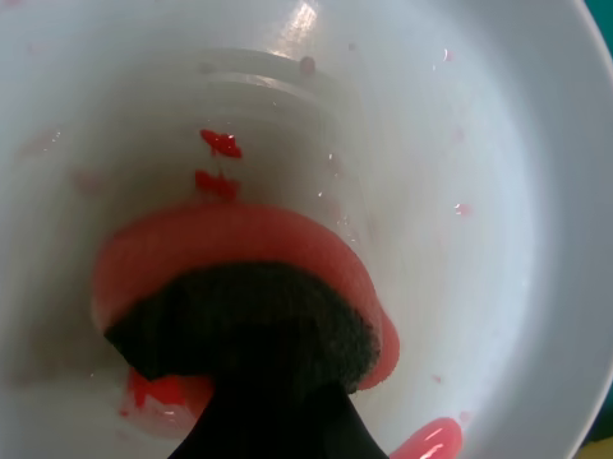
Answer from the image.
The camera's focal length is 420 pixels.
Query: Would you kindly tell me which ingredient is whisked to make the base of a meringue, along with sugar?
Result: Egg whites
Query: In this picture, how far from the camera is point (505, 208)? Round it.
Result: 11 centimetres.
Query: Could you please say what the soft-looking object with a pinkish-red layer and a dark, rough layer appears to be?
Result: It appears to be a sponge with a dark scouring side.
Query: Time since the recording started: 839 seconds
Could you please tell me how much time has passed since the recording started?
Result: 839 seconds have passed since the recording started.
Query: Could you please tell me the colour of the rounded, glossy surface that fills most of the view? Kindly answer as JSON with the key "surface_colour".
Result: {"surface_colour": "white"}
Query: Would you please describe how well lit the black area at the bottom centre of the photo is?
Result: Very dark, with little detail
